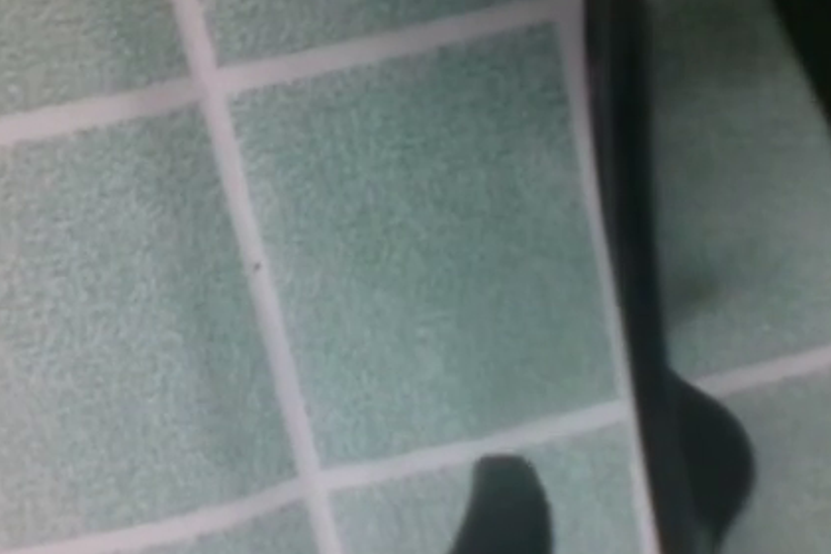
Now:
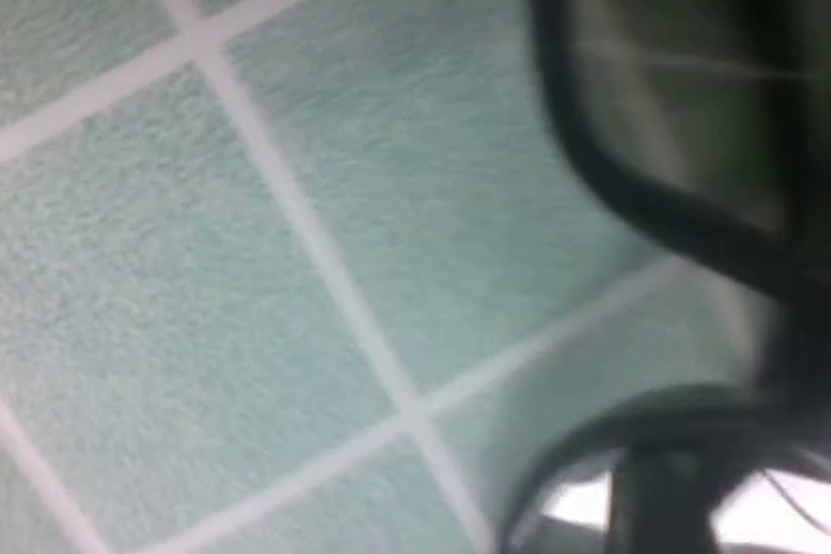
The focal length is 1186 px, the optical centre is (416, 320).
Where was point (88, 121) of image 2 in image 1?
[442, 50]
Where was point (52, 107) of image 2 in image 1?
[417, 28]
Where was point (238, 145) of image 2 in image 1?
[563, 111]
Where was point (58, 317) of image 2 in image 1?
[354, 223]
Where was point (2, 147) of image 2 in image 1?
[362, 52]
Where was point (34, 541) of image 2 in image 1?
[259, 427]
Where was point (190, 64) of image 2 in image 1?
[549, 24]
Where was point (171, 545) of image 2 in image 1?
[377, 466]
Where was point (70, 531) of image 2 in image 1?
[293, 427]
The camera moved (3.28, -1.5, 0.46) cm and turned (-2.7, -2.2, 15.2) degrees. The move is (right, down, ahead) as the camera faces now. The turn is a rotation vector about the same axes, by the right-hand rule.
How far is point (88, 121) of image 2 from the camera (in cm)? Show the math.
Match in image 1: (442, 50)
Lens distortion: small
With the camera's turn undone = (442, 50) rotated by (2.7, 2.2, -15.2) degrees = (408, -12)
Disparity in x = 408 - 88 = 320 px
Pixels from centre = 408 - 416 = -8 px
Depth = (focal length * move right - pixels from centre * move ahead) / disparity = (1186 * 3.28 - (-8) * 0.46) / 320 = (3890.08 - (-3.68)) / 320 = 3893.76 / 320 = 12.2 cm
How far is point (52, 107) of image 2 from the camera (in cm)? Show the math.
Match in image 1: (417, 28)
Lens distortion: small
With the camera's turn undone = (417, 28) rotated by (2.7, 2.2, -15.2) degrees = (377, -27)
Disparity in x = 377 - 52 = 325 px
Pixels from centre = 377 - 416 = -39 px
Depth = (focal length * move right - pixels from centre * move ahead) / disparity = (1186 * 3.28 - (-39) * 0.46) / 325 = (3890.08 - (-17.94)) / 325 = 3908.02 / 325 = 12.0 cm
